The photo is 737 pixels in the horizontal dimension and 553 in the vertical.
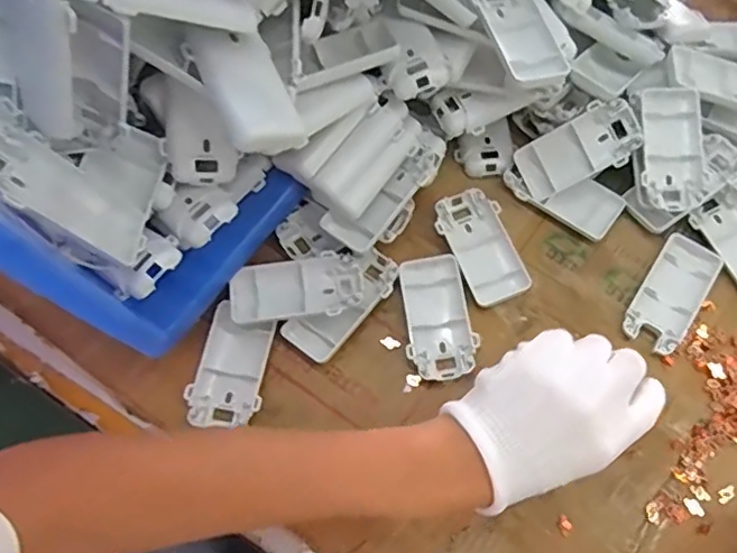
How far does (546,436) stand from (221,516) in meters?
0.18

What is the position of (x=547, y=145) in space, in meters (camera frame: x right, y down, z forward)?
(0.143, -0.103, 0.496)

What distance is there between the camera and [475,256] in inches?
19.20

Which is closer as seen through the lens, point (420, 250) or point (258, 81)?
point (258, 81)

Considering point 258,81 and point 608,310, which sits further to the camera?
point 608,310

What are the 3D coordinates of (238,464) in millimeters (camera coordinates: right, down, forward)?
(-68, 101, 341)

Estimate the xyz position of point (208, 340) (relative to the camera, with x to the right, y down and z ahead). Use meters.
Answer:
(-0.116, 0.048, 0.479)

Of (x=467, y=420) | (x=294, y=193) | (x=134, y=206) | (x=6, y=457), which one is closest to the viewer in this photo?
(x=467, y=420)

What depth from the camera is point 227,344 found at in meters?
0.48

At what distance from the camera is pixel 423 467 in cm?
33.9

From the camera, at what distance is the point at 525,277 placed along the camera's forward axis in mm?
475

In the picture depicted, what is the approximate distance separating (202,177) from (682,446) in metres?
0.38

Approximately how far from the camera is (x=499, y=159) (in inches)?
20.23

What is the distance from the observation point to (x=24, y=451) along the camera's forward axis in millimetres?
379

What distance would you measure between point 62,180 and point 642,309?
399 mm

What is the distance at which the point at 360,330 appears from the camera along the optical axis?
485mm

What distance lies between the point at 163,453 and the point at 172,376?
133 millimetres

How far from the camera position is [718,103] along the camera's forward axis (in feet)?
1.63

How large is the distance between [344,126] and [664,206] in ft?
0.81

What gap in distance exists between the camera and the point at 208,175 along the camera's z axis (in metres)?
0.45

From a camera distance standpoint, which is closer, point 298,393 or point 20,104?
point 20,104

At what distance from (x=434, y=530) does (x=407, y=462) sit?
116mm

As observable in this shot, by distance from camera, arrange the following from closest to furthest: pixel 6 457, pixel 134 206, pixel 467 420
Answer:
pixel 467 420
pixel 6 457
pixel 134 206
